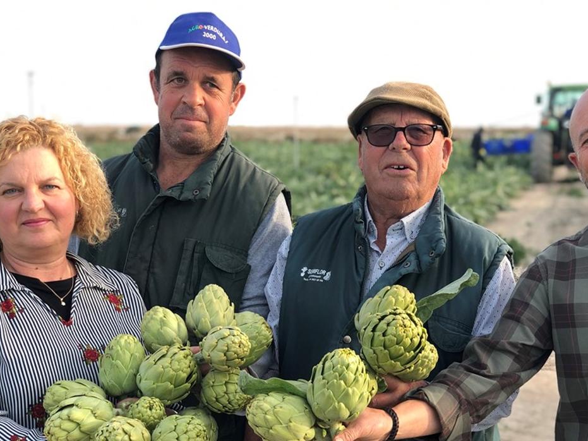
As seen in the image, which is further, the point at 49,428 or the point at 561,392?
the point at 561,392

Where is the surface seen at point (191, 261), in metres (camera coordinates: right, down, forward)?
(-0.47, 0.19, 3.62)

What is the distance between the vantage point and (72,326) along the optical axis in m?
2.94

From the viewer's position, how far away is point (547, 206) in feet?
59.5

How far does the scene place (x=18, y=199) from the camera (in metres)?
2.88

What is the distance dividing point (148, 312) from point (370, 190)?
1.07 m

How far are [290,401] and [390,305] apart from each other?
1.49ft

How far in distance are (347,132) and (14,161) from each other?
65.2 meters

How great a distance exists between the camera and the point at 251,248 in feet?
12.0

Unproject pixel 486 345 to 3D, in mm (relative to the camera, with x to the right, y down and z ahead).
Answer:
(731, 475, 2973)

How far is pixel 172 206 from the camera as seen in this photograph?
370 cm

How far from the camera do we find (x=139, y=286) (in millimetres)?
3648

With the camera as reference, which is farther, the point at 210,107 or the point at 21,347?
the point at 210,107

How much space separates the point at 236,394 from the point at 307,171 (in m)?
22.9

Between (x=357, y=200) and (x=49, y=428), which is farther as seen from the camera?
(x=357, y=200)

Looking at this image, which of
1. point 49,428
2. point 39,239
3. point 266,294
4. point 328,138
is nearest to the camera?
point 49,428

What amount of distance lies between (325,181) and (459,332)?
18.2 meters

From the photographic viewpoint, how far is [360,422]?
8.22 feet

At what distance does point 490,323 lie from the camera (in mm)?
3105

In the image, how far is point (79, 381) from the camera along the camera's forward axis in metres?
2.64

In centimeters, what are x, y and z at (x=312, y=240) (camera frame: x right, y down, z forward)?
(8, 9, 344)

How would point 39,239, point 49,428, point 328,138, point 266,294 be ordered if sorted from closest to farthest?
point 49,428
point 39,239
point 266,294
point 328,138

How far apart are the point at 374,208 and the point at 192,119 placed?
3.09ft
